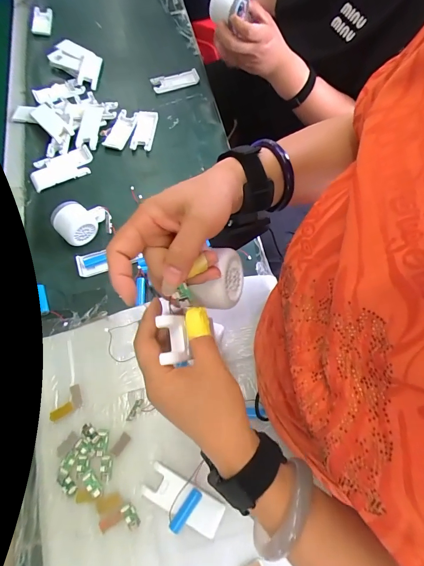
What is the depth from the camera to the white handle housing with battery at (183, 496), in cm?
41.0
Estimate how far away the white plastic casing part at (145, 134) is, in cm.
68.8
